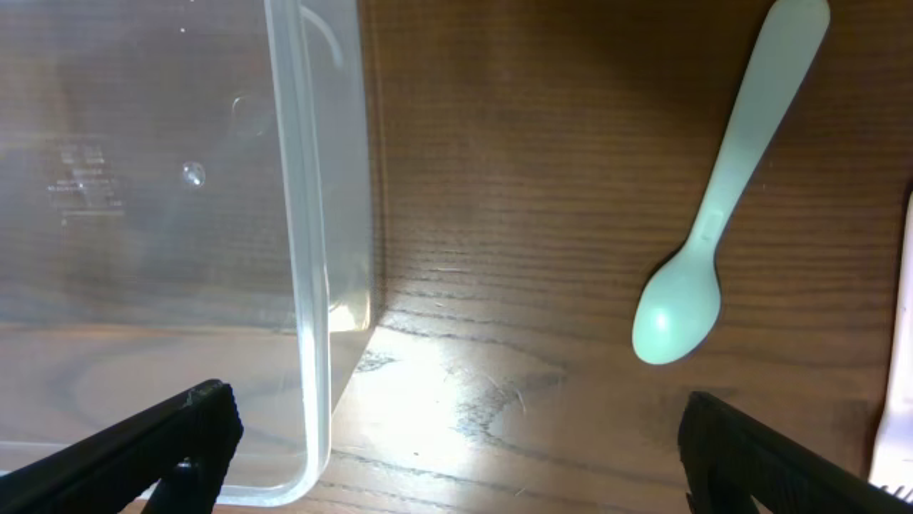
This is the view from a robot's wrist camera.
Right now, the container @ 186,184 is 19.1 cm from the gripper tips.
